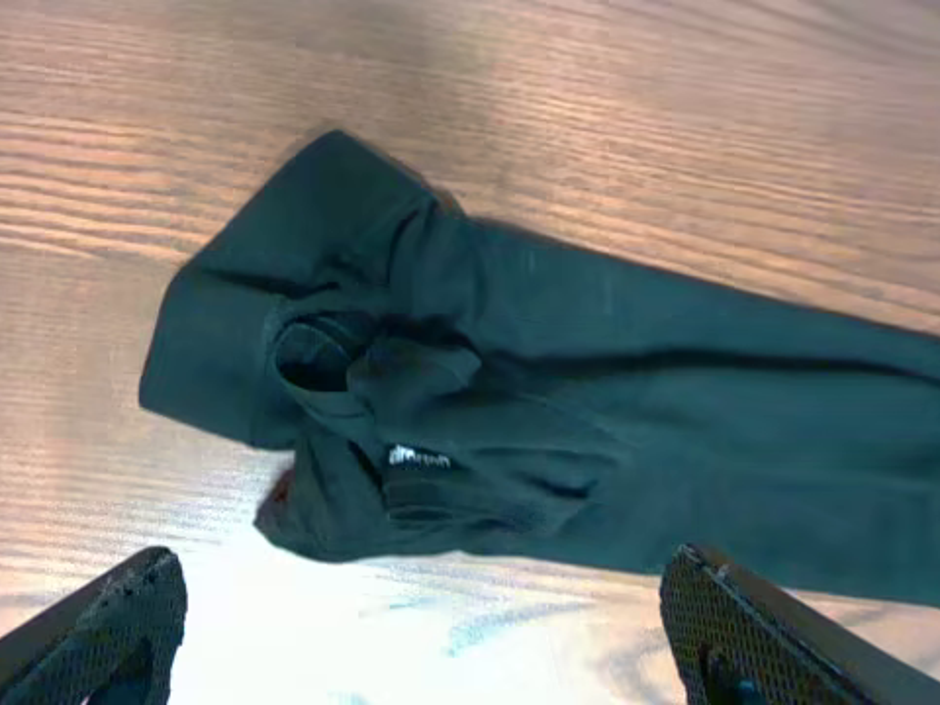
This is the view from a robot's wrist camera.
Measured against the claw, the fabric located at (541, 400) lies right.
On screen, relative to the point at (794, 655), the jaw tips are higher.
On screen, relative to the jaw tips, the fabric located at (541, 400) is higher.
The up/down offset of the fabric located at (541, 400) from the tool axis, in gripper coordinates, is 11.8 cm down.
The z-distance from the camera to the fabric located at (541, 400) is 37.6 cm.
